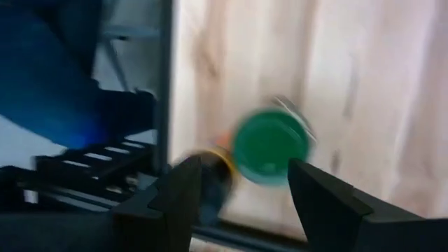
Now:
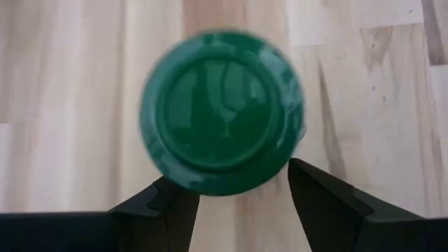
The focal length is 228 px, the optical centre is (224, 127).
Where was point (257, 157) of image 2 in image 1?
moved
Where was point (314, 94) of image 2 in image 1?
out of view
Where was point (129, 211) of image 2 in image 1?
on the gripper
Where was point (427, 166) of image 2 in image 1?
out of view
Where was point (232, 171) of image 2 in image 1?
moved
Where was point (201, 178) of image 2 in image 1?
moved
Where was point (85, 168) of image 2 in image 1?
out of view
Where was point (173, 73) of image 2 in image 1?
moved
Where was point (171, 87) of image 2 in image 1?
moved
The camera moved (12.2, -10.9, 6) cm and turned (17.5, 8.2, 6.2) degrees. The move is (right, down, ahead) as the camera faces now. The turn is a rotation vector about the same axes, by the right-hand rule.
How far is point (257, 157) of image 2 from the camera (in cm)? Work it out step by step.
Match in image 1: it moved, so can't triangulate
Estimated depth: about 6.1 cm
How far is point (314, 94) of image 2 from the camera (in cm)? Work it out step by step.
Match in image 1: out of view, so can't triangulate
Estimated depth: about 16.0 cm
